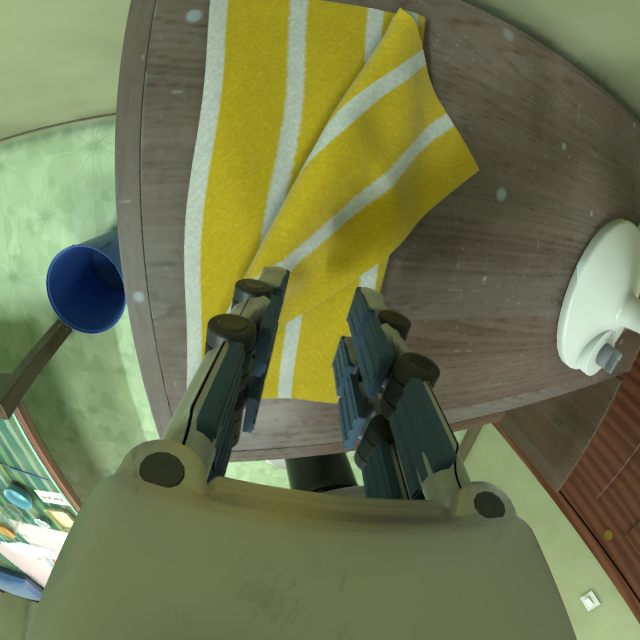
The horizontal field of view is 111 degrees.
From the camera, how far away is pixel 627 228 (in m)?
0.26

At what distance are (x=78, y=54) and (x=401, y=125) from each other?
416 mm

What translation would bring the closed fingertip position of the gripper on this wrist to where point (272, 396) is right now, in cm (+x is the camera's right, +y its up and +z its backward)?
(-3.5, -5.3, -11.2)

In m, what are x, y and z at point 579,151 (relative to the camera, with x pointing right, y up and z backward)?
(0.253, 0.164, -0.220)

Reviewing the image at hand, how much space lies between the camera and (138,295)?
0.20 metres

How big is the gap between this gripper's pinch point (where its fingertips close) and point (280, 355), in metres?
0.10

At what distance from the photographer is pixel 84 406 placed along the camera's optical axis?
110.5cm

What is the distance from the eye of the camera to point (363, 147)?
0.571 feet

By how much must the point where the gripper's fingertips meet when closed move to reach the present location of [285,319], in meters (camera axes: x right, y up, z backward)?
(-0.021, 0.010, -0.081)

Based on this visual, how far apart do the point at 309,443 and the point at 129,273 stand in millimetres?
218

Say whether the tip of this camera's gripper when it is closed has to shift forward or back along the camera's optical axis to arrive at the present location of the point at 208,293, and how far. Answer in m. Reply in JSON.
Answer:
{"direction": "forward", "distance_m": 0.064}

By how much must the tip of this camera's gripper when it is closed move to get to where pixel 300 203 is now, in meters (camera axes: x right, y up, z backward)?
(-0.008, 0.076, -0.032)

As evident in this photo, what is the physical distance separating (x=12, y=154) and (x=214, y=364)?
4.105ft

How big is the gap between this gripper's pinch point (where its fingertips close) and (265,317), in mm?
47

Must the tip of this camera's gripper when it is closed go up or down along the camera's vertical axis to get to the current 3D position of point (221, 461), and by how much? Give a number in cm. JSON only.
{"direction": "down", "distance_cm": 3.1}

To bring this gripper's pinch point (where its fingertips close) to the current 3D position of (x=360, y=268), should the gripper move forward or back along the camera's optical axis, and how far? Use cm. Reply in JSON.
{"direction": "forward", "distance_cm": 7.5}

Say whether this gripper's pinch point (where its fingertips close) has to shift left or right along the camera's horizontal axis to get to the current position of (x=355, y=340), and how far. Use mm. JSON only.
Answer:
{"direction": "right", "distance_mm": 19}

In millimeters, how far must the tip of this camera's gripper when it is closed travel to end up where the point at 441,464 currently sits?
90

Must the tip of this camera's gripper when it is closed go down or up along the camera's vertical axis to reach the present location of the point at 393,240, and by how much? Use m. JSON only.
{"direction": "up", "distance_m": 0.063}

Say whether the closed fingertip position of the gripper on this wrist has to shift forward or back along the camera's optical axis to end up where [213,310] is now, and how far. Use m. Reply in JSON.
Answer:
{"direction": "forward", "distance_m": 0.071}
